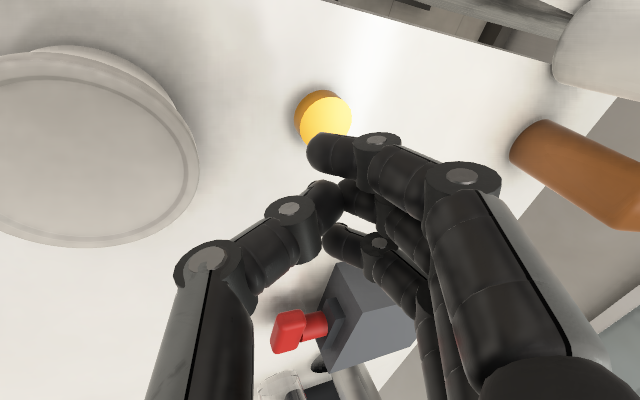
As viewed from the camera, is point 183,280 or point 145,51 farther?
point 145,51

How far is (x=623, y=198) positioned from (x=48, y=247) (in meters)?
0.400

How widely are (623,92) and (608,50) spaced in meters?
0.033

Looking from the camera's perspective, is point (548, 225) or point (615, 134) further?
point (548, 225)

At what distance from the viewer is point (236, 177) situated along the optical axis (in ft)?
0.678

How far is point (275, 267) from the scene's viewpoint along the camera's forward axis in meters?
0.101

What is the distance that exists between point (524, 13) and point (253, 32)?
343 mm

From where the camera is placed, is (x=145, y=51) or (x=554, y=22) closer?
(x=145, y=51)

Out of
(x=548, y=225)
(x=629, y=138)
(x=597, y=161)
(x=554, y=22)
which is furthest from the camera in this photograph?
(x=548, y=225)

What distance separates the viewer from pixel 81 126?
11.5cm

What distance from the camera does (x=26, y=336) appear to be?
0.223 m

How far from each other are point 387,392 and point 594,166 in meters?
1.171

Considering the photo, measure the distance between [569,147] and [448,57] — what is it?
14.7 centimetres

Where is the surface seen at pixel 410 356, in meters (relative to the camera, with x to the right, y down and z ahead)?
(0.383, 0.663, 1.285)

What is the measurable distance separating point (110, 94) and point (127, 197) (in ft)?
0.158

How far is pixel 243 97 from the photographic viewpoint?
175mm

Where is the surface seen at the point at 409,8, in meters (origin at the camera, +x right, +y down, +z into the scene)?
(0.312, -0.668, 1.058)

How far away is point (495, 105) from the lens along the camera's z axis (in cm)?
26.0

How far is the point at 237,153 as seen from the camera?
0.642ft

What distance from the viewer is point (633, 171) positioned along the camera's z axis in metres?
0.231

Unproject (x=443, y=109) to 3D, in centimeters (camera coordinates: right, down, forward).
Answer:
(9.8, -7.2, 24.0)

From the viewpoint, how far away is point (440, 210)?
6.9 centimetres

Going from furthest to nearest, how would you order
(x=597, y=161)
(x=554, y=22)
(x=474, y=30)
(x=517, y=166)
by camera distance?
(x=474, y=30)
(x=554, y=22)
(x=517, y=166)
(x=597, y=161)
